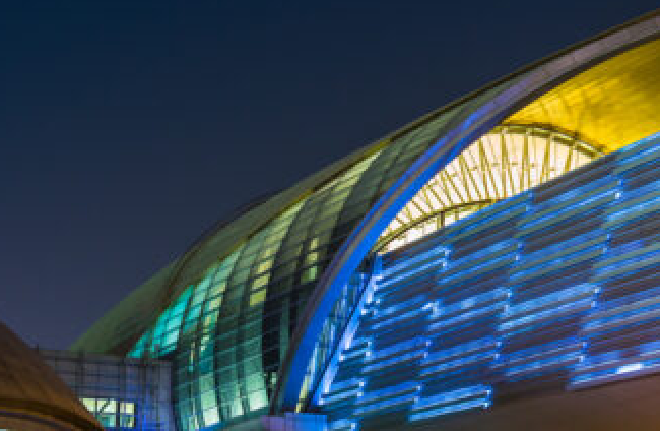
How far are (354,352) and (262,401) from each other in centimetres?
879

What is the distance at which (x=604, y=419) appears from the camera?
1216 inches

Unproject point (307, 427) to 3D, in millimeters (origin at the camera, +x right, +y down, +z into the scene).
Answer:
(-818, 8015, 42154)

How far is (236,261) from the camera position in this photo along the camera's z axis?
56.2 metres

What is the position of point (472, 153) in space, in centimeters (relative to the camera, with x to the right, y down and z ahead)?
(598, -259, 4672)

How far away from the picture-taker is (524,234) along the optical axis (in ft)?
110

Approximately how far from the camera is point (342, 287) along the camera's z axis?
42805 millimetres

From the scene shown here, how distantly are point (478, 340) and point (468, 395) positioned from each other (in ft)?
5.62

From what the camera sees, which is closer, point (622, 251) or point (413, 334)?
point (622, 251)

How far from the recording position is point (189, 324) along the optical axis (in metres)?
58.6

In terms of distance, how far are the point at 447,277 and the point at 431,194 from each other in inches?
368

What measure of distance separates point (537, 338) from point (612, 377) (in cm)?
363

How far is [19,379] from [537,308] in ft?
62.8

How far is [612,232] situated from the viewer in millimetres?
29950

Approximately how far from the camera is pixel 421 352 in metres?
36.9

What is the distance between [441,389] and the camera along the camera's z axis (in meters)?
35.2

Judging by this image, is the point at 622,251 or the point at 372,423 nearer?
the point at 622,251

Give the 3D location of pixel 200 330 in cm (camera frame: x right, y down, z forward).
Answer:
(-640, 576, 5665)

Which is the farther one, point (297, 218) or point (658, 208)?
point (297, 218)

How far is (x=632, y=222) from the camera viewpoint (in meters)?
29.2

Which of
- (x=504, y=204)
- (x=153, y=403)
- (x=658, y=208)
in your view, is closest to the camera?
(x=658, y=208)

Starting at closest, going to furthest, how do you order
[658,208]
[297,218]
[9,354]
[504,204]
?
[658,208], [504,204], [9,354], [297,218]

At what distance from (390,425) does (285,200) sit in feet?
68.3
